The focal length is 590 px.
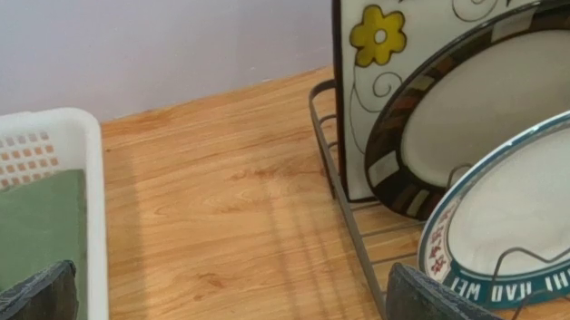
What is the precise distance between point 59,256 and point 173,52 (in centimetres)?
26.0

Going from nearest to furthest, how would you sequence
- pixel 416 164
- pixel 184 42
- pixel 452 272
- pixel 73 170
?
pixel 452 272 → pixel 416 164 → pixel 73 170 → pixel 184 42

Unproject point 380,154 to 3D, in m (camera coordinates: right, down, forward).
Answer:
(0.071, -0.003, 0.455)

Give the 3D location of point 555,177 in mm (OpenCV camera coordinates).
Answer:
(193, 13, 441)

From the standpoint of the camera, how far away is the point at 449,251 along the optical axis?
0.432m

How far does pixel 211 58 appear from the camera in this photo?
25.43 inches

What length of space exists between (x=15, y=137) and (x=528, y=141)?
0.414m

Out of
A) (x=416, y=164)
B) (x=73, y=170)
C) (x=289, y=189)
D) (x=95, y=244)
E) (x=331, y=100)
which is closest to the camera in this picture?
(x=95, y=244)

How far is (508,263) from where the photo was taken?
1.512 ft

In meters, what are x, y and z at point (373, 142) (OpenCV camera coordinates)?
(0.063, -0.012, 0.437)

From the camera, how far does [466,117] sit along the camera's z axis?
1.520ft

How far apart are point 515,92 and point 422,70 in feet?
0.352

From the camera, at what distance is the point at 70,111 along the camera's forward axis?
1.683 feet

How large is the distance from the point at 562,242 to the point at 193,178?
334 millimetres

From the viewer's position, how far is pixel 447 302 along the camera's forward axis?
112mm

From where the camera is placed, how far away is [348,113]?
0.488 meters

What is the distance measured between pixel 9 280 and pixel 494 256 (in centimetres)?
38.3

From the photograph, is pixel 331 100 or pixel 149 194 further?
pixel 331 100

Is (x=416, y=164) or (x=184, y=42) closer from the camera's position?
(x=416, y=164)

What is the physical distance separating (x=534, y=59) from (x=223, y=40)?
1.036 feet

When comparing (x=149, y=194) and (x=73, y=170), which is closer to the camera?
(x=73, y=170)

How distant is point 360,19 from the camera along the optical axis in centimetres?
44.3

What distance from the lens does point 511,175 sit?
0.429 meters
